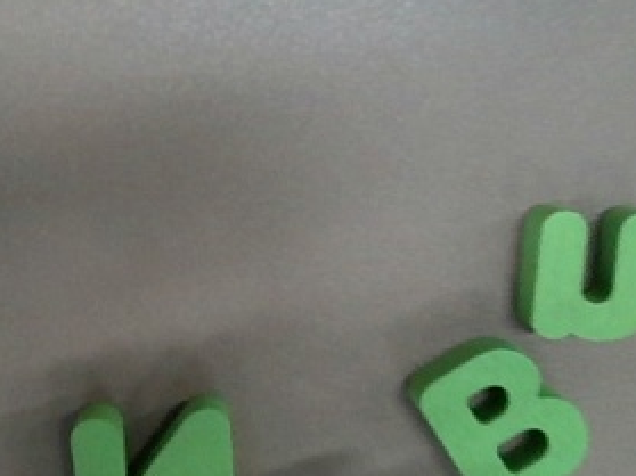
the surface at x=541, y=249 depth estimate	0.165 meters.
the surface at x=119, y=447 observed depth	0.160 meters.
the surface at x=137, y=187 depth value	0.157 meters.
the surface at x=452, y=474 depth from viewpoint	0.180 meters.
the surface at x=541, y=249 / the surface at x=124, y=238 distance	0.075 meters.
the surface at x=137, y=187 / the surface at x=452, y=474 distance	0.084 meters.
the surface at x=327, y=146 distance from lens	0.161 meters.
